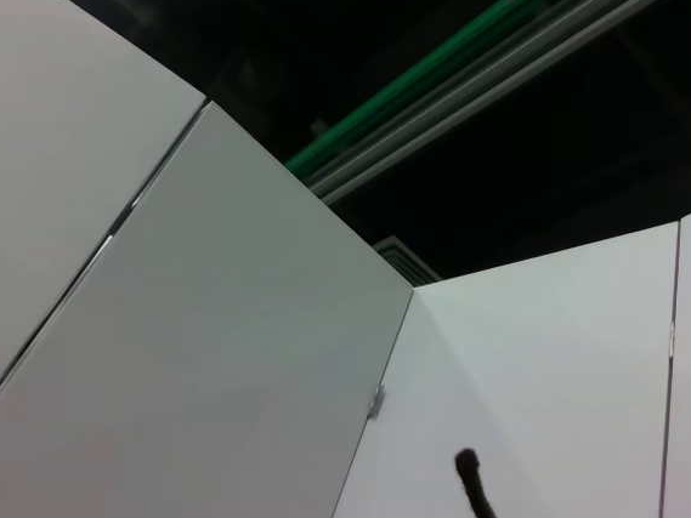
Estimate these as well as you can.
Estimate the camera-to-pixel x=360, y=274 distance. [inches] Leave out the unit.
38.6
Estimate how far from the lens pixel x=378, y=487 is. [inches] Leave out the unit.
33.1
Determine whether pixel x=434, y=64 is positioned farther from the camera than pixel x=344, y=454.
Yes.
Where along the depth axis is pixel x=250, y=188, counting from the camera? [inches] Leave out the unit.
34.5
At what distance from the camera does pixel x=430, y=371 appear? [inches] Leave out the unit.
36.0
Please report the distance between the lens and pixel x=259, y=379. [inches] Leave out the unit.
32.5
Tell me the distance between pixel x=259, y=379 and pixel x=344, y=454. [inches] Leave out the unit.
5.9
